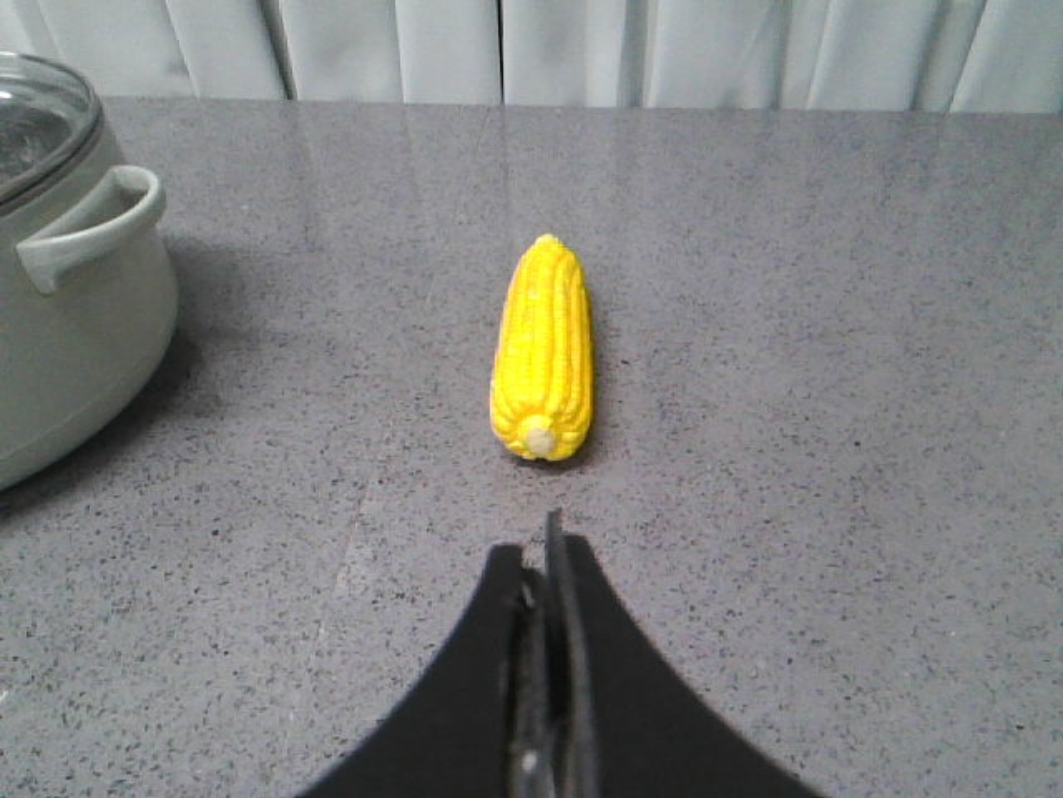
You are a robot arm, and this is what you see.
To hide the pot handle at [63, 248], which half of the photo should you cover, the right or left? left
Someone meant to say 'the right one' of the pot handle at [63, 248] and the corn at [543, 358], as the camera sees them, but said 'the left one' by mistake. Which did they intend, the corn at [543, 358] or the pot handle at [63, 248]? the corn
